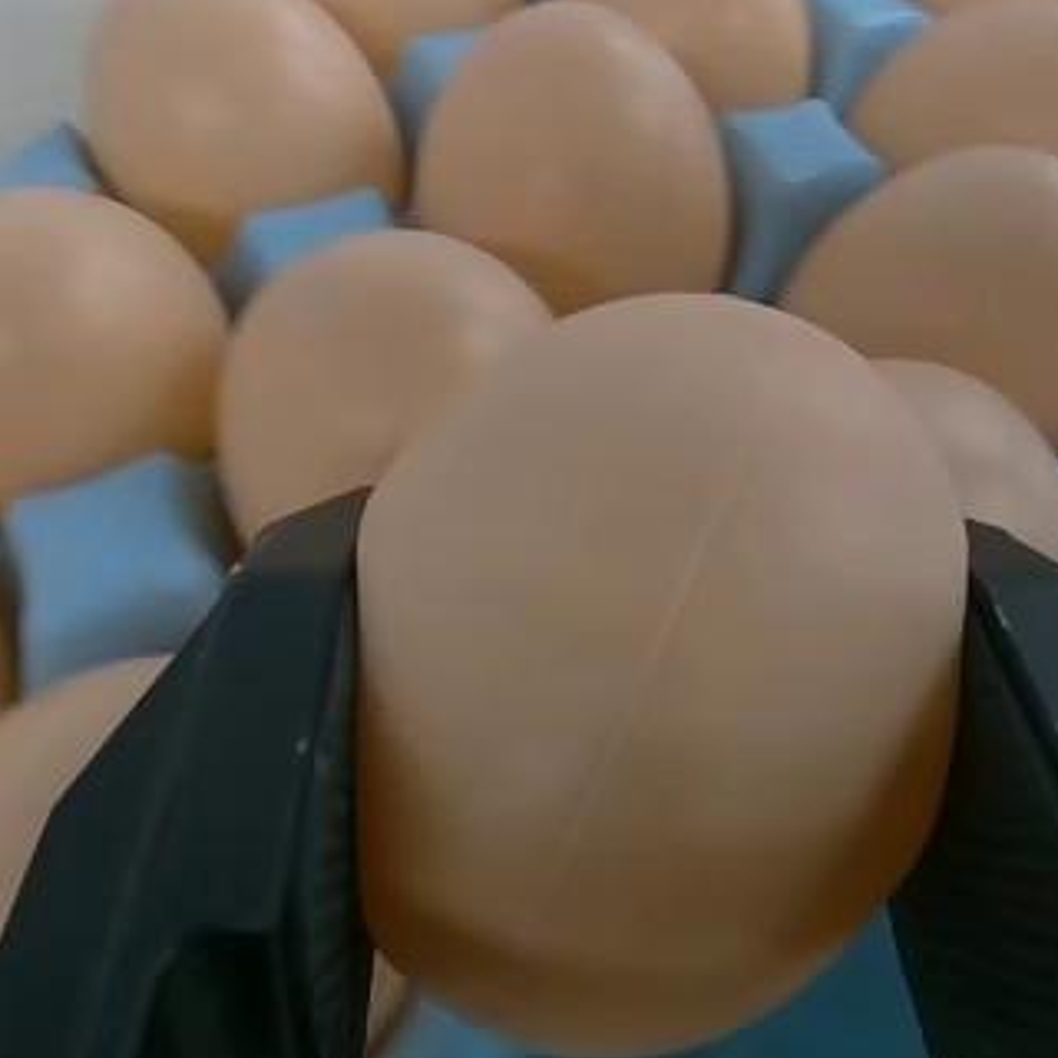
Prompt: Along the viewing direction, how far away is the egg at x=662, y=570?
Response: Close to 2.9 inches.

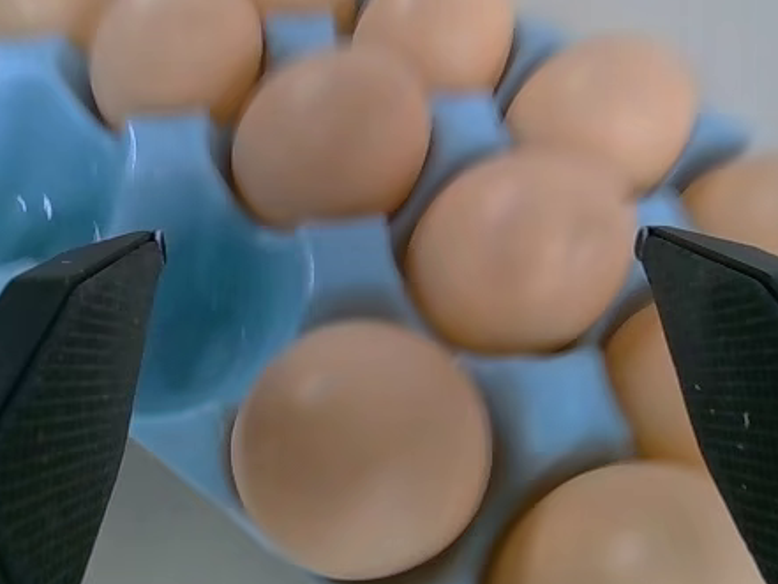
Prompt: Along the viewing direction, how far away is the egg at x=362, y=443?
Response: Close to 4.1 inches.

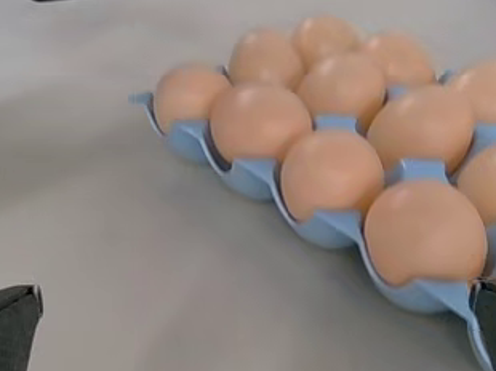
Prompt: Along the viewing direction, how far away is the egg at x=423, y=229?
Response: Close to 9.0 inches.

